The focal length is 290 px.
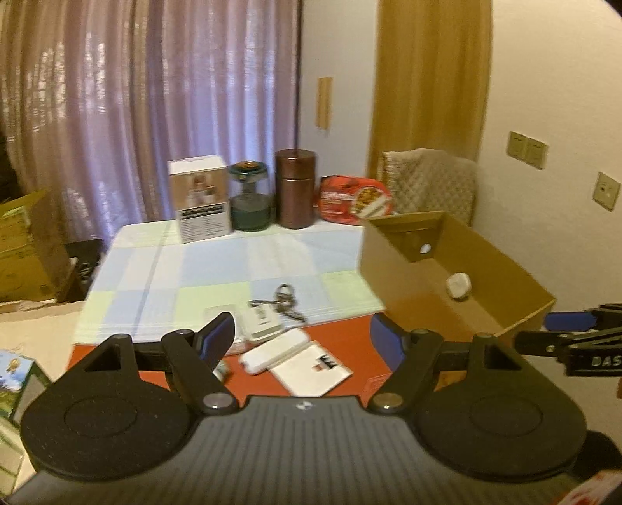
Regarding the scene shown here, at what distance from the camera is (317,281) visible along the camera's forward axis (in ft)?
1.904

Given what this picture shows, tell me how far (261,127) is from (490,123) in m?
1.109

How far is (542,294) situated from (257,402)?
51.2 centimetres

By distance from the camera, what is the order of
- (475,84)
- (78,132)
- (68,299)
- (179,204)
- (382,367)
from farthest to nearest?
(78,132) > (68,299) > (475,84) > (179,204) > (382,367)

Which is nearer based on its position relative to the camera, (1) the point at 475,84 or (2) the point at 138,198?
(1) the point at 475,84

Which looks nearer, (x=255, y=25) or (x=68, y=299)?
(x=68, y=299)

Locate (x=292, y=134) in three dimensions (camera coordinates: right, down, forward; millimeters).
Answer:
(-65, -612, 1502)

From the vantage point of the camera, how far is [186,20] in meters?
1.041

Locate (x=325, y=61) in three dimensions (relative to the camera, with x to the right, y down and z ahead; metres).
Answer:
(0.087, -0.754, 1.004)

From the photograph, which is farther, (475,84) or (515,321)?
(475,84)

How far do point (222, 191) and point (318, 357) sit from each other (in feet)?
1.426

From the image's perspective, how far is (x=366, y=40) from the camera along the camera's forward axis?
705mm

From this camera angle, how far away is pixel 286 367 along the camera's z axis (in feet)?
1.325

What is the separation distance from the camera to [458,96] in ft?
2.626

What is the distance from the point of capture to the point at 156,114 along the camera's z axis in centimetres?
123.7

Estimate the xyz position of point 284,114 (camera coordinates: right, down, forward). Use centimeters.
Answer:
(-10.8, -71.8, 145.1)

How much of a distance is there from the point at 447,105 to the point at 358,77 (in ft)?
1.027

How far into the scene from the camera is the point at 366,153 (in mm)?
849

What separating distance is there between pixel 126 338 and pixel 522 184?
1093mm

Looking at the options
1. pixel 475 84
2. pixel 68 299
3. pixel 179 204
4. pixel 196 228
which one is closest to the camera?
pixel 179 204

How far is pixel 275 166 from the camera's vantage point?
27.68 inches

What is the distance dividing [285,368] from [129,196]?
4.814 ft

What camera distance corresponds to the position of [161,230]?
0.722m
